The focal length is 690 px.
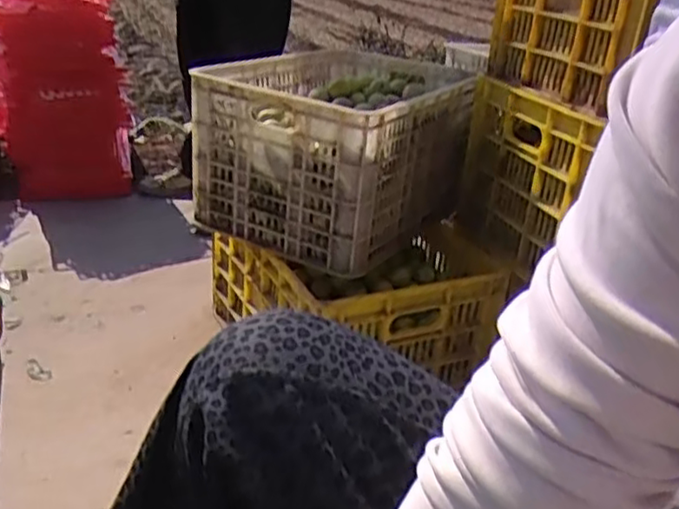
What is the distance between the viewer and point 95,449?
1085 millimetres

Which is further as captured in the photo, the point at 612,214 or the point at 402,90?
the point at 402,90

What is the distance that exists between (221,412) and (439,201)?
2.985ft

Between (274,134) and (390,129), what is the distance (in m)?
0.181

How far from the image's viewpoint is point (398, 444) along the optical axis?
1.395 feet

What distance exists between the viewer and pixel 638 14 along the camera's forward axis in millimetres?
873

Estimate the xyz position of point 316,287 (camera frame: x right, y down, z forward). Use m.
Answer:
(-0.042, 0.061, 1.263)

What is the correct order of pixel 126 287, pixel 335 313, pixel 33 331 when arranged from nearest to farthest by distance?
pixel 335 313 < pixel 33 331 < pixel 126 287

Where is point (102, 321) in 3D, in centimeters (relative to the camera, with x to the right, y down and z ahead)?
(-50.4, 14.3, 146.8)

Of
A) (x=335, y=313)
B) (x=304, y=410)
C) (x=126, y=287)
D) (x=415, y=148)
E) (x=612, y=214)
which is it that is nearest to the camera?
(x=612, y=214)

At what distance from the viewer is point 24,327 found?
142.2cm

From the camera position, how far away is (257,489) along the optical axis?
414mm

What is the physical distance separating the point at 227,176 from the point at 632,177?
92.6cm

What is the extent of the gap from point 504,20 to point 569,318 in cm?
98.3

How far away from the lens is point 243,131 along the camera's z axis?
1.075 m

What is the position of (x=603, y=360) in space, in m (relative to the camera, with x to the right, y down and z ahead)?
(0.101, 0.040, 0.264)

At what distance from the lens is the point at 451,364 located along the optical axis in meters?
1.181

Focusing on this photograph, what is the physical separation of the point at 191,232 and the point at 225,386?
1.556 m

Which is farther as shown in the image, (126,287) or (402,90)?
(126,287)

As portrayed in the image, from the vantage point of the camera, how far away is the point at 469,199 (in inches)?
50.20

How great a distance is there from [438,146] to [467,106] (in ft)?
0.380

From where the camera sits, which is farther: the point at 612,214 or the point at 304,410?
the point at 304,410

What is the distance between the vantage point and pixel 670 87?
23.8cm
